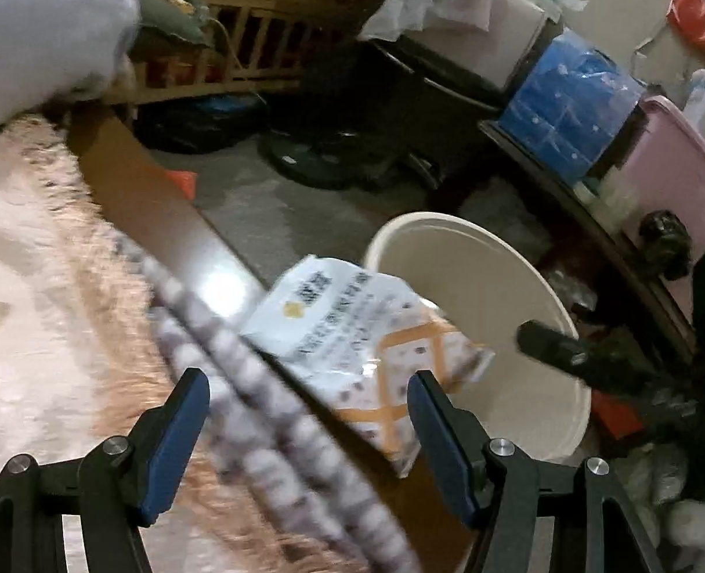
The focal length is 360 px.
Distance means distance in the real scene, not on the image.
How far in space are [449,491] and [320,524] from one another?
0.286ft

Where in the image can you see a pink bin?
(684,172)

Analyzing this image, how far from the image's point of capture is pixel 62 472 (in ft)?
0.181

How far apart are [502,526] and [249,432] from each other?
117 mm

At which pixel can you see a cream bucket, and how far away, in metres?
(499, 259), 0.394 metres

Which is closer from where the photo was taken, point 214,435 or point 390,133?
point 214,435

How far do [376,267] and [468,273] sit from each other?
0.190 m

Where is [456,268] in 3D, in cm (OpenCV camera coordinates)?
(12.4, -2.1, 41.2)

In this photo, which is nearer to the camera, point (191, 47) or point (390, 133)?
point (191, 47)

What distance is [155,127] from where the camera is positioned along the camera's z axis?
854 mm

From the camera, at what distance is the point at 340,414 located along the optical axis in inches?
6.98

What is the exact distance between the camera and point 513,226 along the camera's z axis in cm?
94.5

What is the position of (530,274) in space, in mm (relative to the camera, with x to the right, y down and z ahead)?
(210, -14, 383)

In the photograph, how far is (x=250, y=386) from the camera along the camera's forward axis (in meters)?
0.157

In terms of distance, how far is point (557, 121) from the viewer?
74.0 centimetres

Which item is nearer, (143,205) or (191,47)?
(143,205)

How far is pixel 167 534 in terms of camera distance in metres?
0.109

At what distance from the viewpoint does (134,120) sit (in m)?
0.771

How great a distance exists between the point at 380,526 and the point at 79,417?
153 mm
